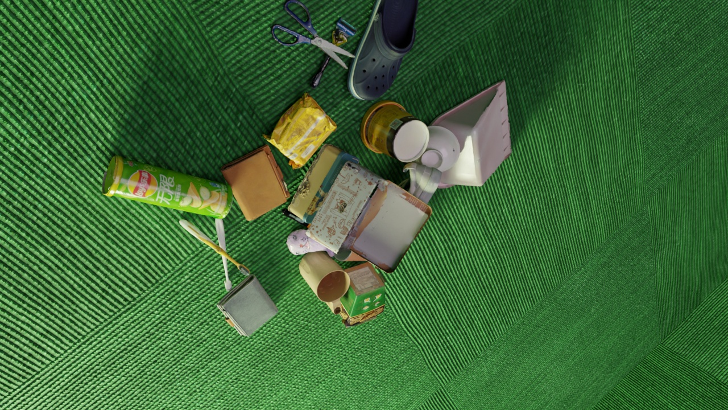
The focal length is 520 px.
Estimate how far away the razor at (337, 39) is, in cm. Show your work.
Opposite edges: (352, 25), (309, 85)
Real span across the line of sight ~ 14.2 cm
Apparent span = sqrt((352 - 309)**2 + (85 - 25)**2) = 74 px
Depth = focal length * real span / apparent span = 520 * 14.2 / 74 = 99.8 cm
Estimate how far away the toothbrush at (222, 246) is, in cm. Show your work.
Opposite edges: (218, 218), (228, 290)
Real span across the line of sight ~ 15.3 cm
Apparent span = sqrt((228 - 218)**2 + (290 - 218)**2) = 73 px
Depth = focal length * real span / apparent span = 520 * 15.3 / 73 = 109.0 cm
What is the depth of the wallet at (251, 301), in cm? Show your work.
Opposite edges: (226, 317), (263, 287)
Real span across the line of sight ~ 10.8 cm
Apparent span = sqrt((263 - 226)**2 + (317 - 287)**2) = 48 px
Depth = focal length * real span / apparent span = 520 * 10.8 / 48 = 117.0 cm
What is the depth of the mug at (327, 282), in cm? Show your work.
Opposite edges: (299, 263), (341, 307)
Real span across the line of sight ~ 13.9 cm
Apparent span = sqrt((341 - 299)**2 + (307 - 263)**2) = 61 px
Depth = focal length * real span / apparent span = 520 * 13.9 / 61 = 118.5 cm
